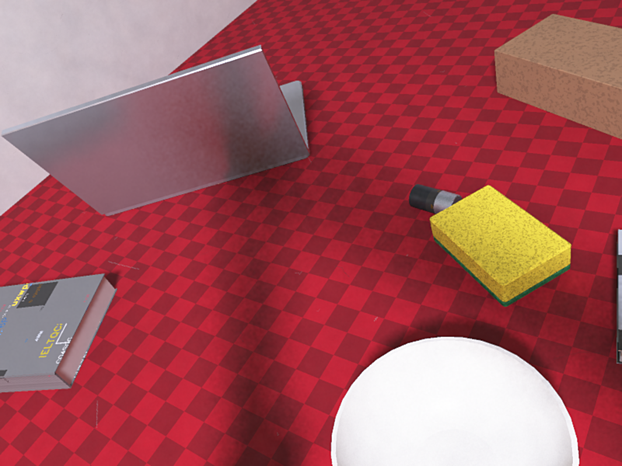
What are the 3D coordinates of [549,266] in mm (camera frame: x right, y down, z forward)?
(203, 28, 458)

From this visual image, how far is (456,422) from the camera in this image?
1.323 ft

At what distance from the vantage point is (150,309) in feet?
1.971

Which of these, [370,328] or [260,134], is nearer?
[370,328]

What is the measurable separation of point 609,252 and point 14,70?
0.860 meters

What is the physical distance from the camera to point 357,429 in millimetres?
389

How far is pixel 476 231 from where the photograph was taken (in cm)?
49.5

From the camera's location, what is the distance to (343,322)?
50.8 centimetres

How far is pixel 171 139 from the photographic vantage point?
2.120ft

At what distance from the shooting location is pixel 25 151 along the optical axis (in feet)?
2.051

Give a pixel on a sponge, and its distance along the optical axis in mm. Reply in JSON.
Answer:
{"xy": [501, 245], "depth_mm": 476}

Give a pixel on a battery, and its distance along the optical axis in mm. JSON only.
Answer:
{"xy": [431, 199], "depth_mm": 557}

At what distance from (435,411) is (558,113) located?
400 mm

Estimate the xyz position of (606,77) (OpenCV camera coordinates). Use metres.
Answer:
(0.305, -0.161, 0.554)

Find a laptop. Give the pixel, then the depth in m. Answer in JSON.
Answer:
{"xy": [171, 133], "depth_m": 0.638}

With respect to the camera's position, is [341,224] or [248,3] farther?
[248,3]

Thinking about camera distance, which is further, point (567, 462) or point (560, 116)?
point (560, 116)

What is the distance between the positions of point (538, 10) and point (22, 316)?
0.830 metres

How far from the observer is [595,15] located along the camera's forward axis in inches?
29.88

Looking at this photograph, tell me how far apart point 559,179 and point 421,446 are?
12.53 inches
